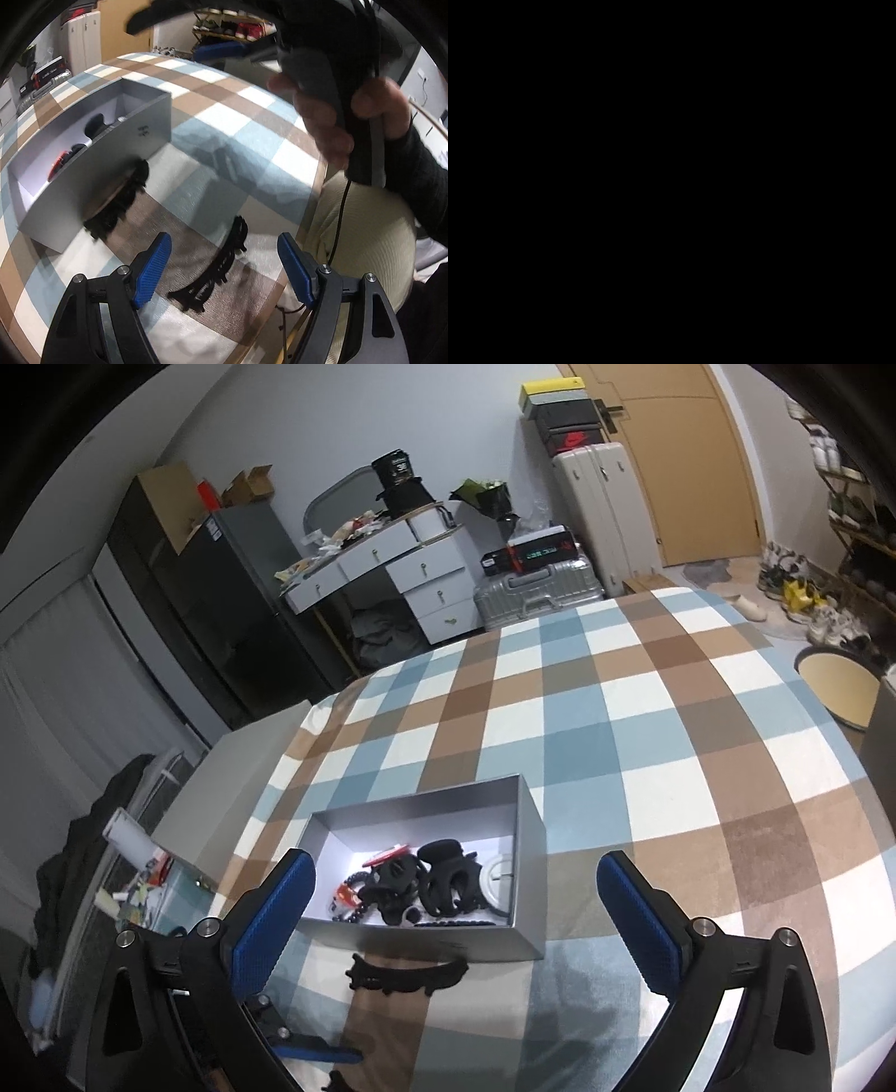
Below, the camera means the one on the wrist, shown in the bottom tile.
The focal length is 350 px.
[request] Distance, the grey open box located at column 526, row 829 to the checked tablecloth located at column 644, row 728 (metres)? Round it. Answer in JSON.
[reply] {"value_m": 0.16}
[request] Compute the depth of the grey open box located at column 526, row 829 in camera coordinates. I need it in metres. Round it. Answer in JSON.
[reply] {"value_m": 0.19}
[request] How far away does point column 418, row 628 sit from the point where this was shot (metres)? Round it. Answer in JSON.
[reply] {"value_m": 1.76}
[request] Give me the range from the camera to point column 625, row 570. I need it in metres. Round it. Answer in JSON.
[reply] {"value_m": 1.15}
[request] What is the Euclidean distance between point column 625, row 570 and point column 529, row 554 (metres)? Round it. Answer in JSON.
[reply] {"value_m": 0.44}
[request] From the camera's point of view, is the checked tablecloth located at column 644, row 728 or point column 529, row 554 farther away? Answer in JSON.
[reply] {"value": "point column 529, row 554"}
